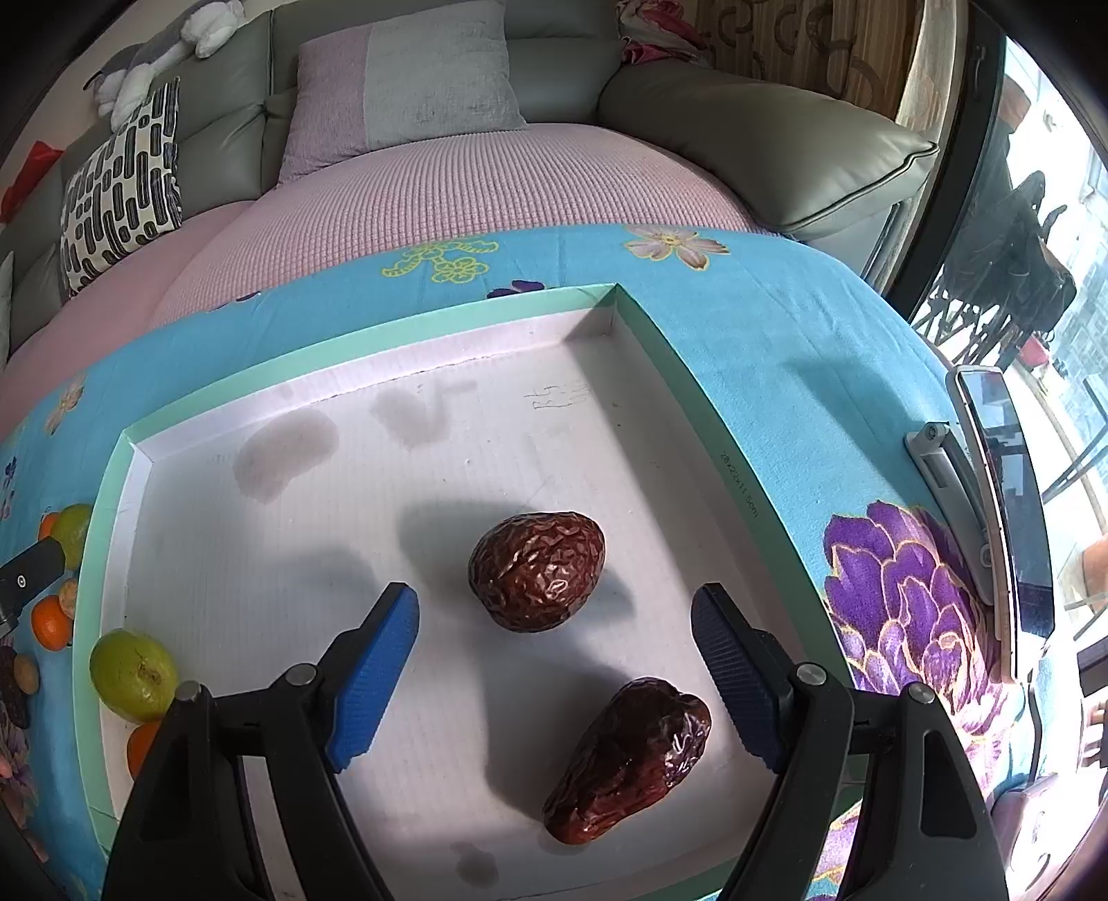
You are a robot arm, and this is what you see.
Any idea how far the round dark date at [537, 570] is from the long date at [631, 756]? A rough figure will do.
2 in

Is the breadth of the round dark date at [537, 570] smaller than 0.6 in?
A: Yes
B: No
B

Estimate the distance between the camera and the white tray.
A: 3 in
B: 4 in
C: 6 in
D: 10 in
C

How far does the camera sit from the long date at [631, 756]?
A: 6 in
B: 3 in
B

